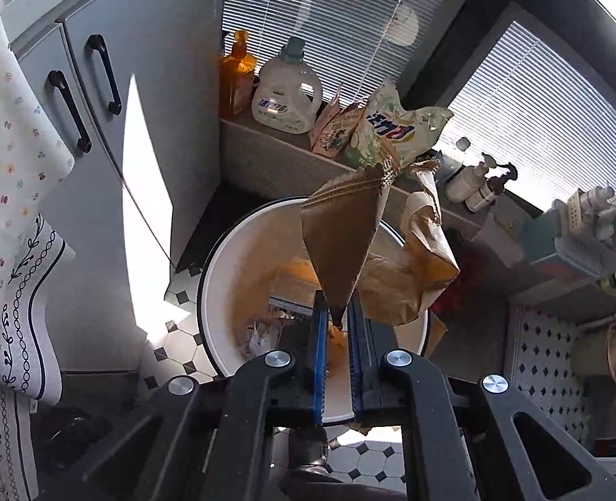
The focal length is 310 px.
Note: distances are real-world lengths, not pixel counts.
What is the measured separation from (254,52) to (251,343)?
2.206ft

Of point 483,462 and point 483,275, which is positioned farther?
point 483,275

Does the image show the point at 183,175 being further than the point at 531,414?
Yes

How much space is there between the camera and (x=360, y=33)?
0.55 m

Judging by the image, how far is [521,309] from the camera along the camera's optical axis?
117.9cm

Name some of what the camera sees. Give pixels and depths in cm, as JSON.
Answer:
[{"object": "crumpled brown paper bag", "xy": [390, 288], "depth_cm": 13.4}]

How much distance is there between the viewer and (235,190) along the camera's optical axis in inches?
41.05

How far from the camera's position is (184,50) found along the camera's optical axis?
40.4cm

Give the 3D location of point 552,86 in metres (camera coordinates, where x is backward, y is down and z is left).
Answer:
(-0.462, -0.355, -0.543)

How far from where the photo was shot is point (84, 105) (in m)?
0.26

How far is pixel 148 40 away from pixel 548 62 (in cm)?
74.5

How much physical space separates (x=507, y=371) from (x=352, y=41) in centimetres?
134.0

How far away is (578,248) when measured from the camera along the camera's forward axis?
661 mm

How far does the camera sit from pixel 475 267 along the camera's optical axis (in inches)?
38.74

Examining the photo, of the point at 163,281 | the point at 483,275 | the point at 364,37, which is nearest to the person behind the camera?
the point at 364,37

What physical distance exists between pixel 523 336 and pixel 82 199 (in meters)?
1.57

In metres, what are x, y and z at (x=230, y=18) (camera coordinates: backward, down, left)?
(-0.582, -0.547, 0.203)

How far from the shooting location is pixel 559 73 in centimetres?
42.5
